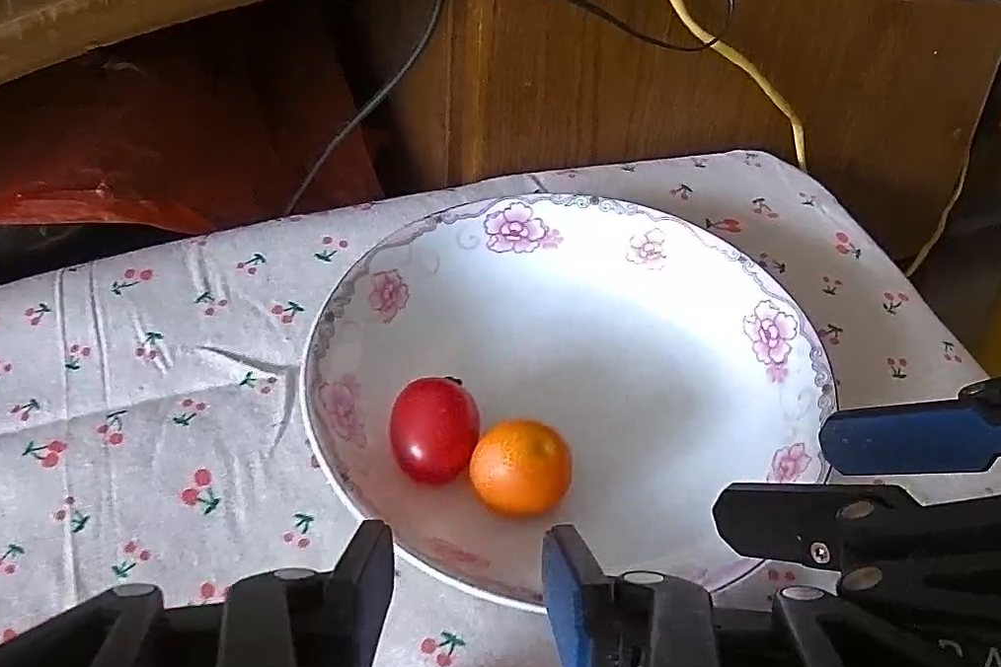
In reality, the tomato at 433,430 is 0.03 m wide.
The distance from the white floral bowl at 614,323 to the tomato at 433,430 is 0.10 m.
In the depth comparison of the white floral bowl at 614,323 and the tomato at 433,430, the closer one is the tomato.
